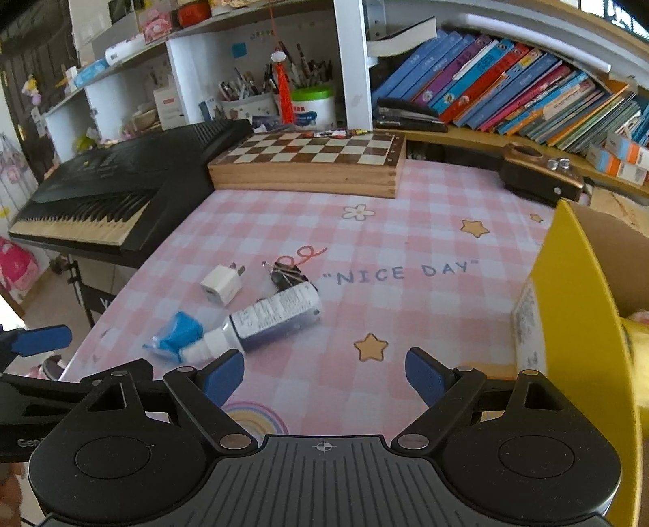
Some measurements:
[request] Which one is deeper in the image, the pink checked cloth located at (406, 227) or pixel (132, 474)?
[reply] the pink checked cloth located at (406, 227)
[request] Quick one: the chessboard or pixel (510, 352), which is farther out from the camera?
[reply] the chessboard
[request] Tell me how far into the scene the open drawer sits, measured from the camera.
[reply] I can't find the open drawer in this picture.
